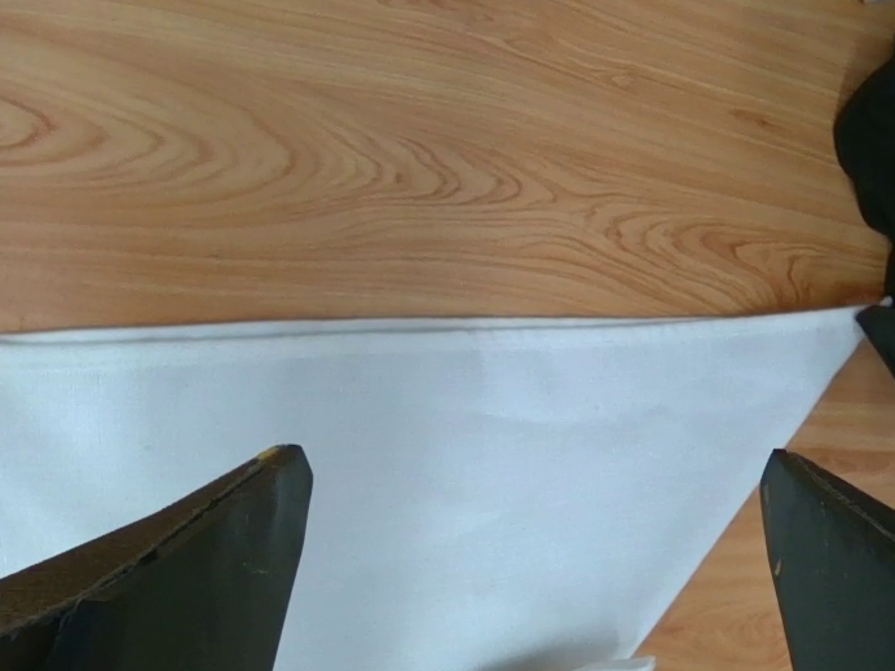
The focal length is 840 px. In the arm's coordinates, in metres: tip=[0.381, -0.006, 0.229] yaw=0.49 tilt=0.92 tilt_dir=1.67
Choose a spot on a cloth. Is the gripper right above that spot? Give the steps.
Cloth: at (534, 447)
Where the gripper would land: (302, 383)
Gap right in the image ≈ 0.107 m
Gap up in the image ≈ -0.033 m
Image right, in the arm's axes = (cos(yaw), sin(yaw)) = (cos(0.49), sin(0.49)) = (0.882, 0.471)
Image up, in the arm's axes = (-sin(yaw), cos(yaw)) = (-0.471, 0.882)
Move = gap right × image right + gap up × image up = 0.107 × (0.882, 0.471) + (-0.033) × (-0.471, 0.882) = (0.110, 0.021) m
Goal = tip + move = (0.381, -0.006) + (0.110, 0.021) = (0.491, 0.015) m
Distance to move = √(0.110² + 0.021²) = 0.112 m
Lined up (within 0.02 m)? 0.112 ≥ 0.02, so no
